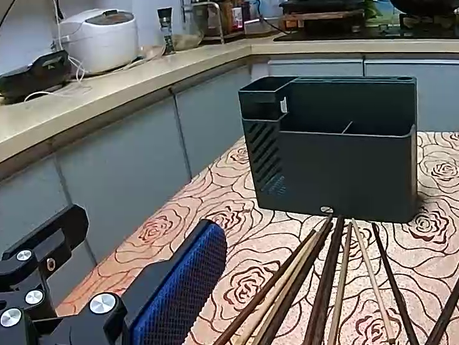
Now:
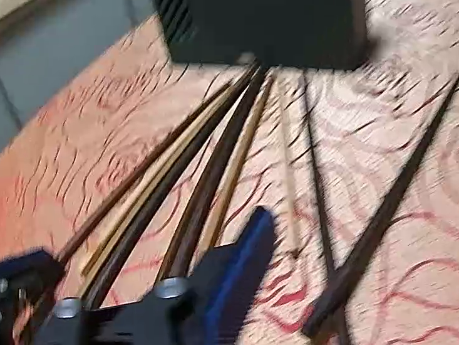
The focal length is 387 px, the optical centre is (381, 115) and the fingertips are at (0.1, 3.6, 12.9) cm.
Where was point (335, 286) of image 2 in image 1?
out of view
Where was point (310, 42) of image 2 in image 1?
[376, 203]
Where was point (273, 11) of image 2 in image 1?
[352, 180]
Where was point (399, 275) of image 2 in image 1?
out of view
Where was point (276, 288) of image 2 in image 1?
out of view
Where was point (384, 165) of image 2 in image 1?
[440, 288]
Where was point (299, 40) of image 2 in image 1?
[369, 200]
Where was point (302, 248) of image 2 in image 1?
[395, 338]
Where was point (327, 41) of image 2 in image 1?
[391, 202]
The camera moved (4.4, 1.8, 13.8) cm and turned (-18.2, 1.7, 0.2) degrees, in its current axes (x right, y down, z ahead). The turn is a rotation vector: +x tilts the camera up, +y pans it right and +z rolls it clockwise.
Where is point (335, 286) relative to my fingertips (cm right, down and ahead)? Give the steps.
Match in image 1: out of view, so can't triangulate
Depth by eye ≈ 16.7 cm
Right of the camera ≈ -2.1 cm
Down from the camera ≈ 7.9 cm
From the fingertips = (right, down, depth) − fingertips = (-2.1, 7.9, 16.7) − (0.1, 3.6, 12.9) = (-2.2, 4.3, 3.8) cm
Is that point where the fingertips would close? no
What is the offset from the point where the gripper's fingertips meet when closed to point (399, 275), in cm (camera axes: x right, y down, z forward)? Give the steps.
Match in image 1: out of view, so can't triangulate
Depth by eye ≈ 17.7 cm
Right of the camera ≈ 0.9 cm
Down from the camera ≈ 7.7 cm
From the fingertips = (right, down, depth) − fingertips = (0.9, 7.7, 17.7) − (0.1, 3.6, 12.9) = (0.8, 4.1, 4.8) cm
Is that point where the fingertips would close? no
